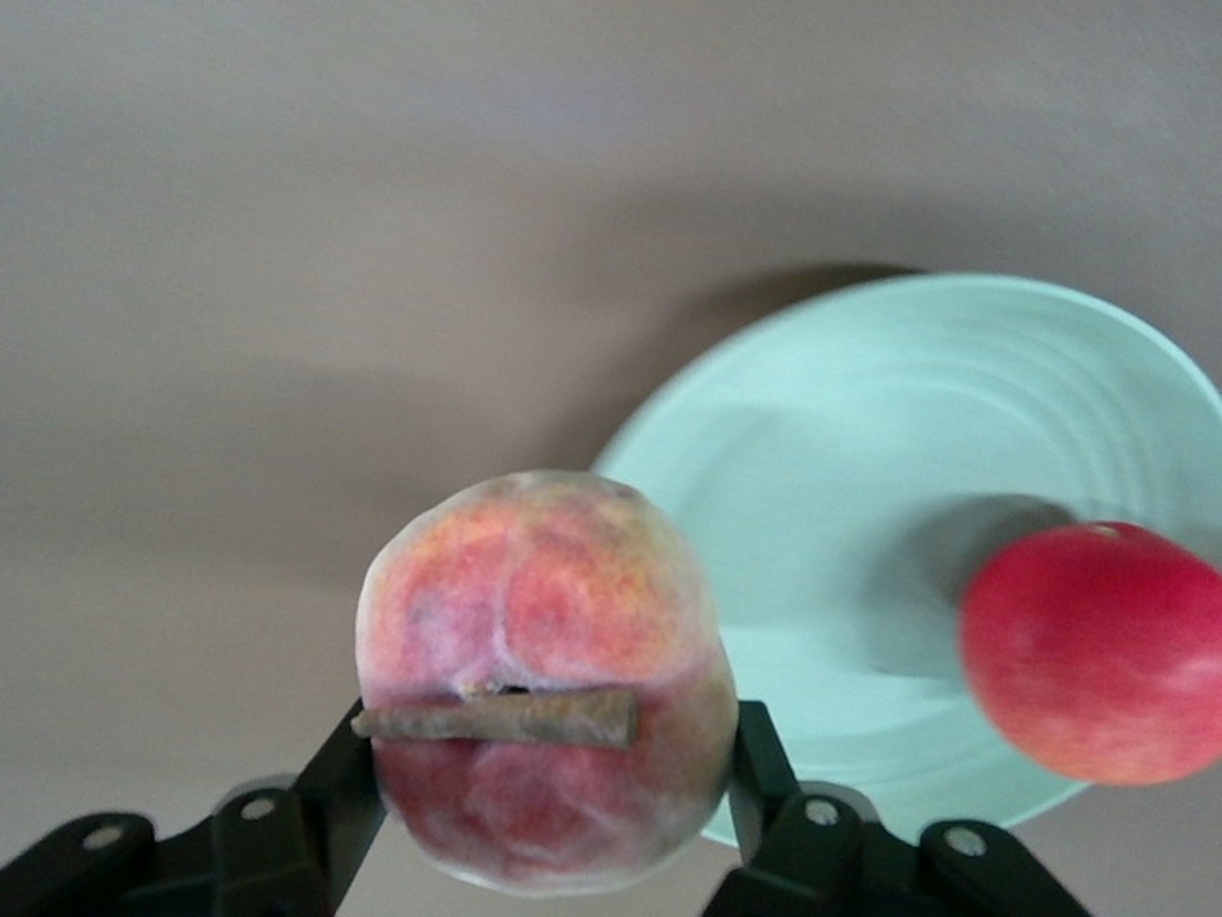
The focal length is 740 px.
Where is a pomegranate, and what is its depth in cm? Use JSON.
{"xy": [1089, 652], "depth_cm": 20.1}
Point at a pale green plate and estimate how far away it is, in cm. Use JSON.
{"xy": [841, 461], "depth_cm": 24.0}
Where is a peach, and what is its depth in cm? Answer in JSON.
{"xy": [545, 677], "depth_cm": 11.5}
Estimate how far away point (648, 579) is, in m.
0.118
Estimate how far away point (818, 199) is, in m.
0.211
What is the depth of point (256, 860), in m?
0.101
